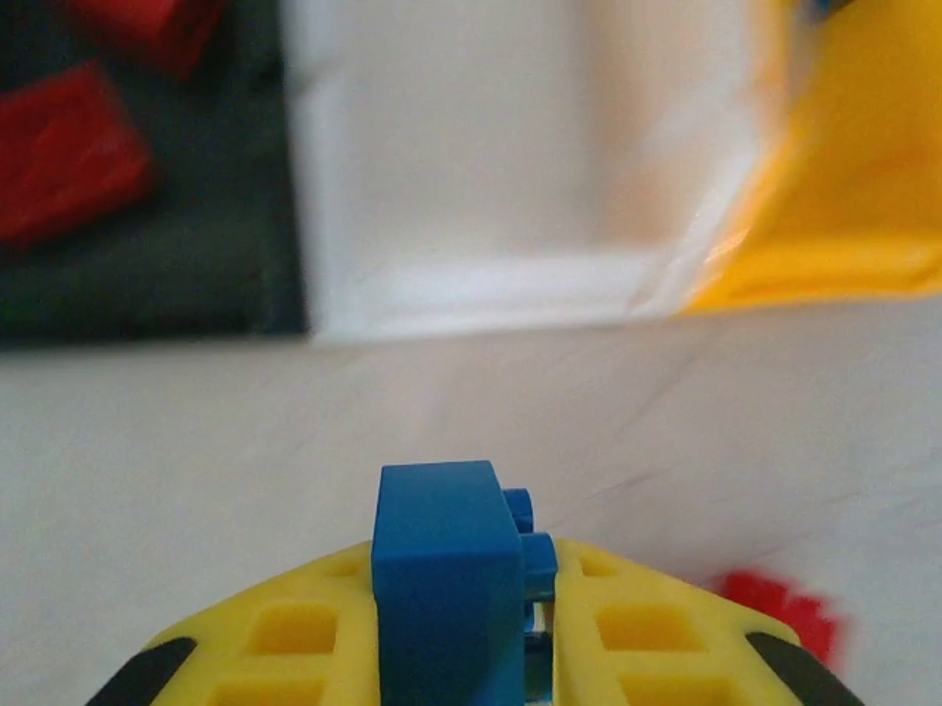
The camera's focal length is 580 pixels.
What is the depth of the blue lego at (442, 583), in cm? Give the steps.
True span ≈ 2.3 cm
Endpoints: (373, 583), (552, 583)
Apparent span = 552 − 373 = 179 px
Depth = focal length × true span / apparent span = 580 × 2.3 / 179 = 7.5 cm
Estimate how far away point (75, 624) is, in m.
0.183
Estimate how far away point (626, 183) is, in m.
0.207
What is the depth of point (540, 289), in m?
0.179
